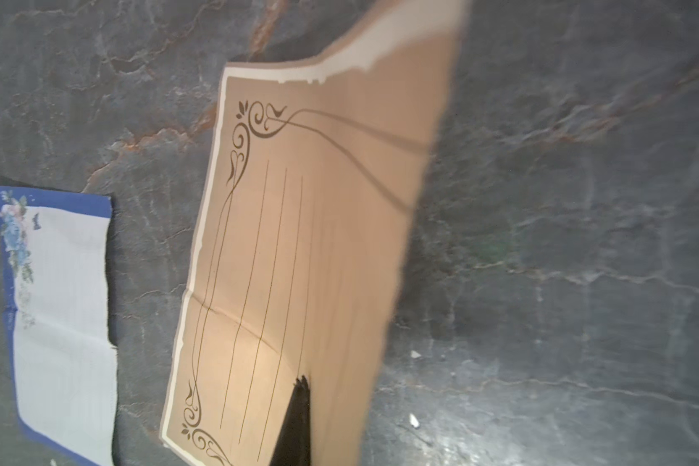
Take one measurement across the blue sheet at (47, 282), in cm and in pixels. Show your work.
Actual size ≈ 17.2 cm
Opposite edges: (44, 189), (53, 446)
Size in pixels = √((53 - 44)² + (446 - 189)²) = 257 px
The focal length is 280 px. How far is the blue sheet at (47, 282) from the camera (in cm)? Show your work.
Depth = focal length · actual size / size in pixels = 280 · 17.2 / 257 = 18.7 cm
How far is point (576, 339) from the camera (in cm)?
8.3
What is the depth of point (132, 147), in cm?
14.3
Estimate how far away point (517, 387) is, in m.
0.090
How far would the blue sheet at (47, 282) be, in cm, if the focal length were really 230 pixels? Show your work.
Depth = focal length · actual size / size in pixels = 230 · 17.2 / 257 = 15.4 cm
